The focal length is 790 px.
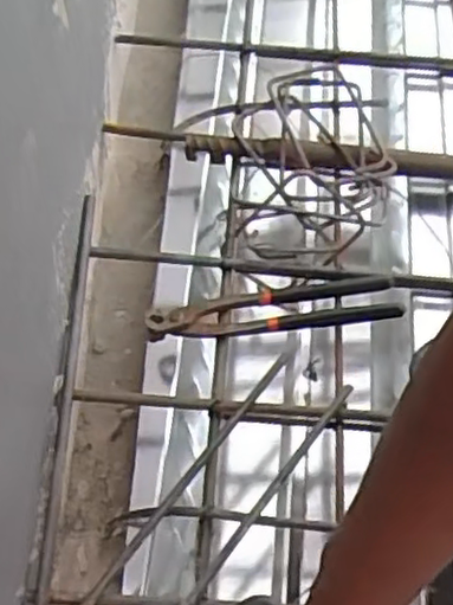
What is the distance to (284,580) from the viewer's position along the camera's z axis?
2.370ft

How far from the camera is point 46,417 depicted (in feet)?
2.088

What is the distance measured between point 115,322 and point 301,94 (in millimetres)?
305

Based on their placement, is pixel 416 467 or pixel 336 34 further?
pixel 336 34

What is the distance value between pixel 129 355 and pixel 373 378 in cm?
25.6

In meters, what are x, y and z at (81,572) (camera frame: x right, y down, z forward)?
(-0.123, 0.229, 0.679)

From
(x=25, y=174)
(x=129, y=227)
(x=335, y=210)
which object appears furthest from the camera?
(x=129, y=227)

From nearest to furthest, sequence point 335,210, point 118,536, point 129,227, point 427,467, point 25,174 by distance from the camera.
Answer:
point 427,467 < point 25,174 < point 118,536 < point 335,210 < point 129,227

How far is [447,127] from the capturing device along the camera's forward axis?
935mm

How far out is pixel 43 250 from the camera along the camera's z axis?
2.084 ft

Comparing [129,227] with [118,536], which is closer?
[118,536]

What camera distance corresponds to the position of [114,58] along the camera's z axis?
0.923 meters

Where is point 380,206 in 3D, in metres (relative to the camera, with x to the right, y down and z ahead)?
(0.150, -0.093, 0.765)

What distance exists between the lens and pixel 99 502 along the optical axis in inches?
27.83

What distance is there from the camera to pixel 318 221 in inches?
29.69

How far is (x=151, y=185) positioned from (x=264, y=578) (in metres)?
0.437

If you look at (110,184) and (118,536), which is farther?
(110,184)

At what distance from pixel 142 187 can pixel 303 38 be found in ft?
1.301

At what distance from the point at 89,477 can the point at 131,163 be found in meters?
0.367

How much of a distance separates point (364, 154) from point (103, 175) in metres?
0.281

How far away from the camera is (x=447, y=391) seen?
12.84 inches

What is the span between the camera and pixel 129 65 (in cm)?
98.4

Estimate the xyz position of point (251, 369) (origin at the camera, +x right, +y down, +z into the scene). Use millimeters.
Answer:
(27, 73, 852)
